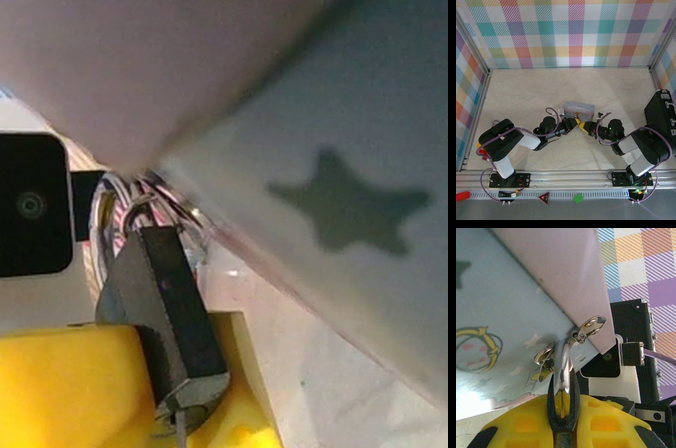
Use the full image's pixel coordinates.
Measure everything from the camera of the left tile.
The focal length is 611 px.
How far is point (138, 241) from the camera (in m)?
0.10
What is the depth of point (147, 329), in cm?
9.6
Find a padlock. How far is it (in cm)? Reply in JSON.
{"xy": [168, 318], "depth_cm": 9.0}
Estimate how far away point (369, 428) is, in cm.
25.4
